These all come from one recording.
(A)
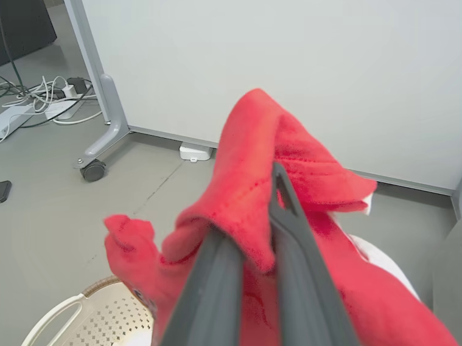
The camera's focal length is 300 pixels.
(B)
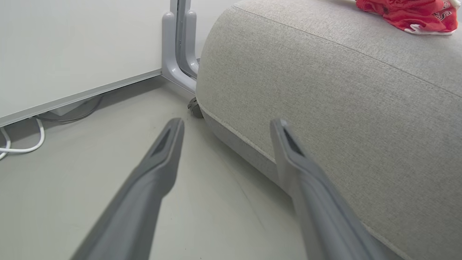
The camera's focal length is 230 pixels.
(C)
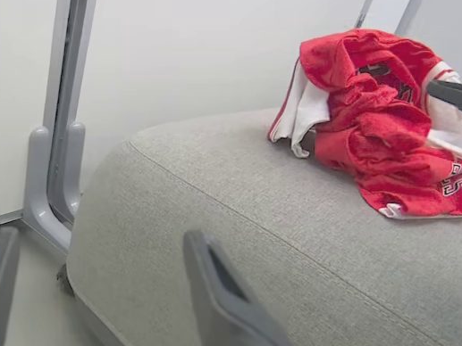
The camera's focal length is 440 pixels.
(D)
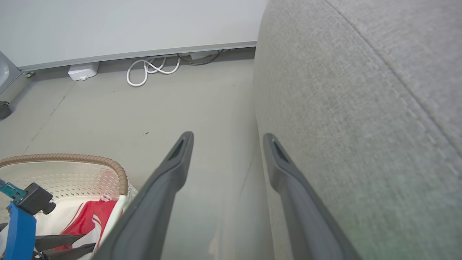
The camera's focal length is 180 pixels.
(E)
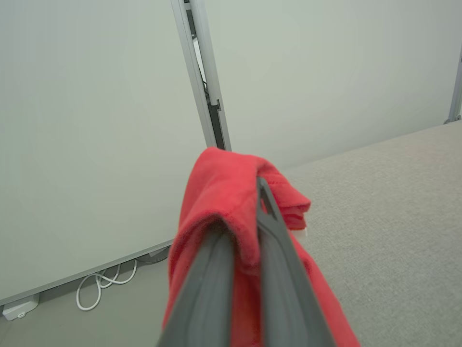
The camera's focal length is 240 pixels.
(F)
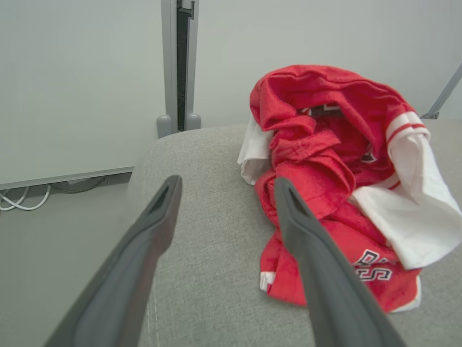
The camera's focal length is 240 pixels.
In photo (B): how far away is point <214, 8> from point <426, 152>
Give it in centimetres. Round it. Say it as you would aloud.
sixty-seven centimetres
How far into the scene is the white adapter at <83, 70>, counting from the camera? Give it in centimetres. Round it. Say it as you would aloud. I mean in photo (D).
sixty-four centimetres
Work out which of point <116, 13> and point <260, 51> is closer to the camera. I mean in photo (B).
point <260, 51>
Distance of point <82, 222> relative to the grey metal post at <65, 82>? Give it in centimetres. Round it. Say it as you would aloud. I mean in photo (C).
thirty centimetres
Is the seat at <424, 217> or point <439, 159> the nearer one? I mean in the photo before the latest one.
the seat at <424, 217>
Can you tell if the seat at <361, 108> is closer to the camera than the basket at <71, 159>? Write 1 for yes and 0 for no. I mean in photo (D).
1
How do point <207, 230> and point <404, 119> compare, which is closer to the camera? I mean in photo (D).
point <404, 119>
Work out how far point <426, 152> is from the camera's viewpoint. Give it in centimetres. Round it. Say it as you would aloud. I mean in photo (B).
twenty-five centimetres
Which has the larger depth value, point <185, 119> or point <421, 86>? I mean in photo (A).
point <185, 119>
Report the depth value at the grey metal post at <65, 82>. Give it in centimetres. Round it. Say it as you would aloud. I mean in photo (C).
seventy-one centimetres
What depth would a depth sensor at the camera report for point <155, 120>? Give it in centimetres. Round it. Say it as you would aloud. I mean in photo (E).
sixty-six centimetres
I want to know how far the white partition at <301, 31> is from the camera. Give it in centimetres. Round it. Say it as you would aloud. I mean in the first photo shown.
fifty-six centimetres
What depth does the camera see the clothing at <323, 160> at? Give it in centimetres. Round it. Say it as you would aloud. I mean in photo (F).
eighteen centimetres
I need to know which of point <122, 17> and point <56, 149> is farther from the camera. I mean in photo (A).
point <56, 149>
